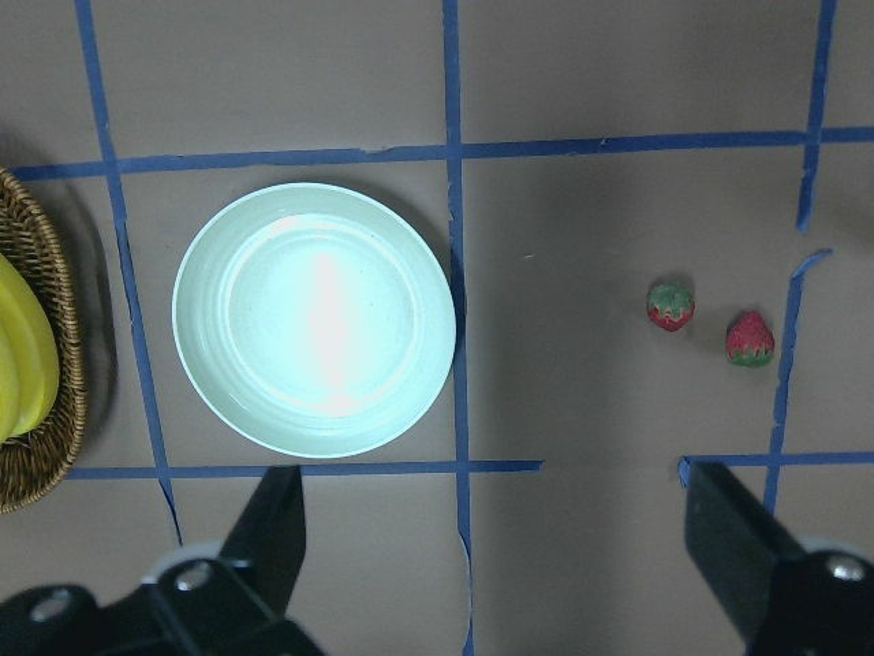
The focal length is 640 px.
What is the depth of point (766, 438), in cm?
48.4
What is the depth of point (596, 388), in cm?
47.7
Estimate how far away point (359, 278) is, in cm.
45.4
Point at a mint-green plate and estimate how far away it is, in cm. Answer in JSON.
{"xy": [314, 315], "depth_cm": 46.3}
